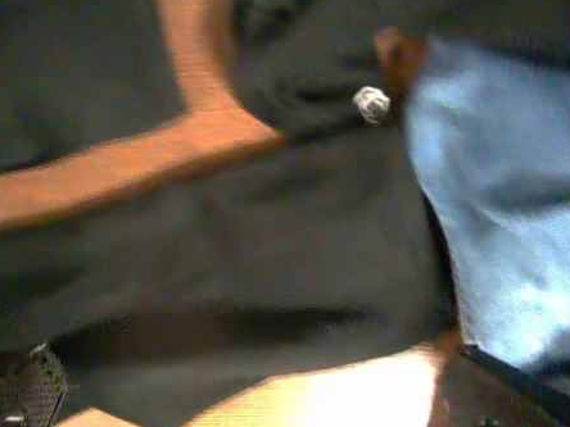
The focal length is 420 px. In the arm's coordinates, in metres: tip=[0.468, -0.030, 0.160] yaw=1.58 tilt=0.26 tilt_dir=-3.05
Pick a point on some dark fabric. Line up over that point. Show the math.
Dark fabric: pixel (4, 75)
Where the gripper would land: (257, 227)
Error right in the image ≈ -0.151 m
Error up in the image ≈ 0.091 m
Image right, in the arm's axes = (cos(yaw), sin(yaw)) = (cos(1.58), sin(1.58)) = (-0.009, 1.000)
Image up, in the arm's axes = (-sin(yaw), cos(yaw)) = (-1.000, -0.009)
Move = error right × image right + error up × image up = -0.151 × (-0.009, 1.000) + 0.091 × (-1.000, -0.009) = (-0.090, -0.152) m
Target = tip + move = (0.468, -0.030) + (-0.090, -0.152) = (0.378, -0.182) m
Length of the move = √((-0.090)² + (-0.152)²) = 0.177 m
Lined up before moving (within 0.02 m)? 0.177 ≥ 0.02, so no
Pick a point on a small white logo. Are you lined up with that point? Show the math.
Small white logo: pixel (372, 100)
Where the gripper would land: (257, 227)
Error right in the image ≈ 0.064 m
Error up in the image ≈ 0.074 m
Image right, in the arm's axes = (cos(yaw), sin(yaw)) = (cos(1.58), sin(1.58)) = (-0.009, 1.000)
Image up, in the arm's axes = (-sin(yaw), cos(yaw)) = (-1.000, -0.009)
Move = error right × image right + error up × image up = 0.064 × (-0.009, 1.000) + 0.074 × (-1.000, -0.009) = (-0.075, 0.063) m
Target = tip + move = (0.468, -0.030) + (-0.075, 0.063) = (0.393, 0.033) m
Length of the move = √((-0.075)² + 0.063²) = 0.098 m
Lined up (within 0.02 m)? 0.098 ≥ 0.02, so no
